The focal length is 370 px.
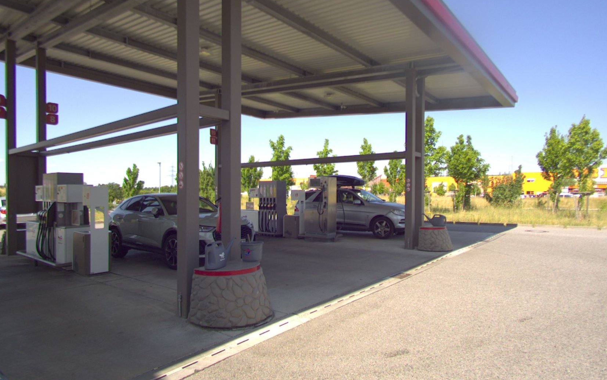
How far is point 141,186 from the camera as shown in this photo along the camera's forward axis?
39107 millimetres

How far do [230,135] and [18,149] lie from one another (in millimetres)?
7040

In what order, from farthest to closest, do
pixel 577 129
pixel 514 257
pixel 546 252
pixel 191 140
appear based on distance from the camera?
pixel 577 129, pixel 546 252, pixel 514 257, pixel 191 140

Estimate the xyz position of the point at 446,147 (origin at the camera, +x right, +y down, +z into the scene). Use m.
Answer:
(9.03, -2.58, 23.92)

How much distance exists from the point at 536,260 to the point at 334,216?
5.53 m

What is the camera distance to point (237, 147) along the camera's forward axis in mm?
4863

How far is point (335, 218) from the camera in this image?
39.2ft

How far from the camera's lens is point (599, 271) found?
6893mm

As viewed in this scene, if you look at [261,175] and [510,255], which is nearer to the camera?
[510,255]

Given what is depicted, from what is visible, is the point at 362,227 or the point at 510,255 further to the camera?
the point at 362,227

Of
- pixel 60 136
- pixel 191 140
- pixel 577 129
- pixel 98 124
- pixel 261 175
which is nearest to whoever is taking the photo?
pixel 191 140

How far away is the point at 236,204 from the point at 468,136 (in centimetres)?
2936

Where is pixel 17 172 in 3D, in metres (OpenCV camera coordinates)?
(-7.75, -0.45, 9.52)

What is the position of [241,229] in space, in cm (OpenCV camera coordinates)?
(-85, 53, 497)

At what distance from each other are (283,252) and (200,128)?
227 inches

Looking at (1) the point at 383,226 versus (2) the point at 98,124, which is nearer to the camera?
(2) the point at 98,124

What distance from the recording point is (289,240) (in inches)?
495

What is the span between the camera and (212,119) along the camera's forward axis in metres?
5.00

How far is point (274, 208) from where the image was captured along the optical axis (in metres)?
12.9

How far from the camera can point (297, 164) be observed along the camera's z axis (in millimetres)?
13100

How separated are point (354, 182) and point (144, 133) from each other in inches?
339

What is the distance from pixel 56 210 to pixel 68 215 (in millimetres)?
230

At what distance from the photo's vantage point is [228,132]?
4.83m
